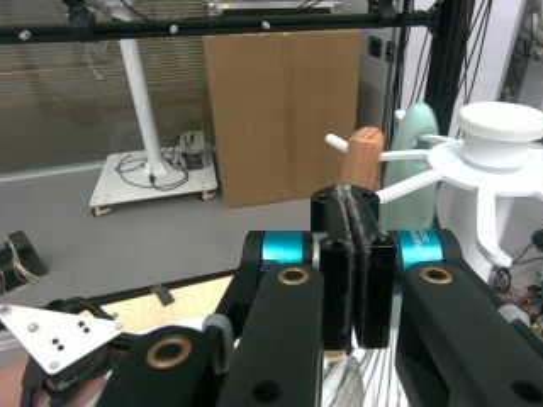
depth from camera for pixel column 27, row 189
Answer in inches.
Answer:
92.5 inches
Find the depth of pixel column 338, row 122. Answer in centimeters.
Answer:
189.0 centimeters
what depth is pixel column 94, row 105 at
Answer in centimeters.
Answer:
235.2 centimeters
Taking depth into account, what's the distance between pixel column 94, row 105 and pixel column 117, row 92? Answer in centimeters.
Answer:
16.8 centimeters
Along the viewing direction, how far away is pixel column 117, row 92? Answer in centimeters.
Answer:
234.1 centimeters
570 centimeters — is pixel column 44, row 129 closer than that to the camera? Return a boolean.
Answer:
true
